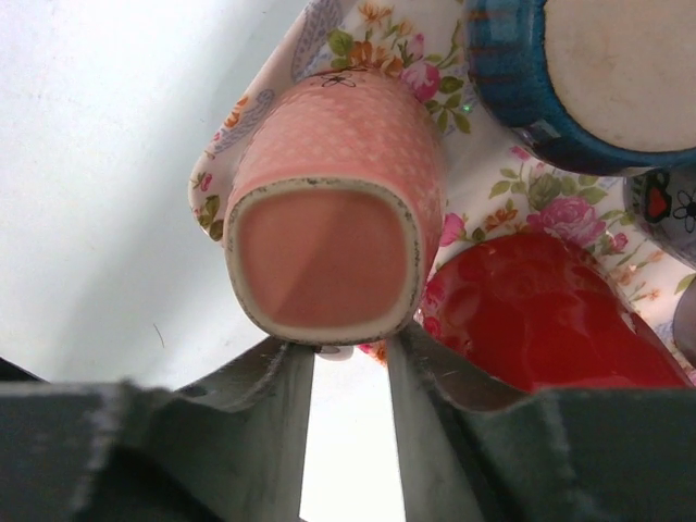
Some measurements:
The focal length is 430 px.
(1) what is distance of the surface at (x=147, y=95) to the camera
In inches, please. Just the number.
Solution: 6.5
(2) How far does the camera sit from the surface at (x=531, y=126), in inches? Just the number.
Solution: 4.2
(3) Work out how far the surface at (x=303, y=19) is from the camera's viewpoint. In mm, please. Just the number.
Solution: 137
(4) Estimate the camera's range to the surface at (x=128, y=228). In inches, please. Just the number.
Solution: 7.6
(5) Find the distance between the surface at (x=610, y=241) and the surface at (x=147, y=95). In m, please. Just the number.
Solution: 0.198
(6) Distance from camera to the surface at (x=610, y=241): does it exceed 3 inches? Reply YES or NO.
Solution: YES
